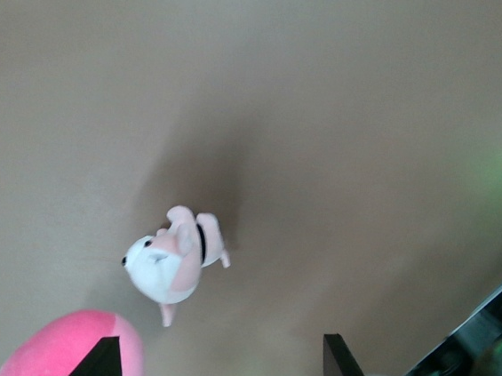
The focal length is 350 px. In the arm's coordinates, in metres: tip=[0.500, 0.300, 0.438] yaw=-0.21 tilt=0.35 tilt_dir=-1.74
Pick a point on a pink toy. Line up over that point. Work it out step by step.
Pink toy: pixel (164, 264)
Going straight down, the gripper lands at: (230, 130)
Offset right in the picture ≈ -0.093 m
Offset up in the picture ≈ -0.148 m
Picture right, in the arm's axes = (cos(yaw), sin(yaw)) = (cos(-0.21), sin(-0.21)) = (0.978, -0.208)
Picture up, in the arm's axes = (-sin(yaw), cos(yaw)) = (0.208, 0.978)
Move = offset right · picture right + offset up · picture up = -0.093 · (0.978, -0.208) + (-0.148) · (0.208, 0.978) = (-0.122, -0.125) m
Target = tip + move = (0.500, 0.300) + (-0.122, -0.125) = (0.378, 0.175) m
Distance to move = √((-0.122)² + (-0.125)²) = 0.175 m
Lined up already (within 0.02 m)? 0.175 ≥ 0.02, so no
